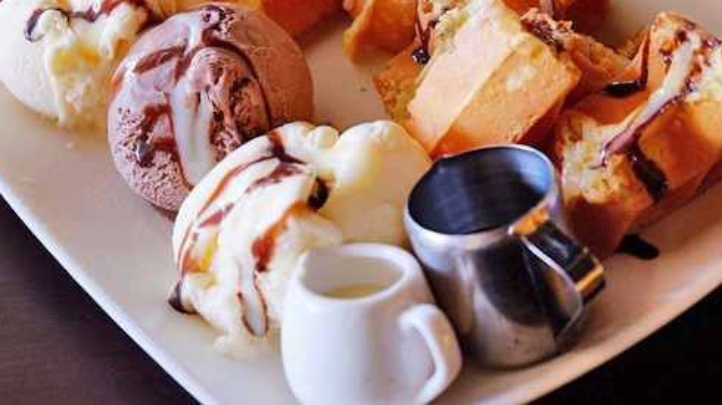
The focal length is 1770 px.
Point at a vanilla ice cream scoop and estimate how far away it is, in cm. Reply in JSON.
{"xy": [286, 218], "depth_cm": 43.6}
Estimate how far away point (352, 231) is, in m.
0.440
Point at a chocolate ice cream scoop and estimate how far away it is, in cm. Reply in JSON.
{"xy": [201, 96], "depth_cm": 48.6}
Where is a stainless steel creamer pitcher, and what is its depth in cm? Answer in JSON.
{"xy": [503, 254], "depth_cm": 41.2}
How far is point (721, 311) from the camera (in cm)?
45.4
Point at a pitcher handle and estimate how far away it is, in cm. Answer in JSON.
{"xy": [562, 261], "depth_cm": 40.6}
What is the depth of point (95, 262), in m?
0.481
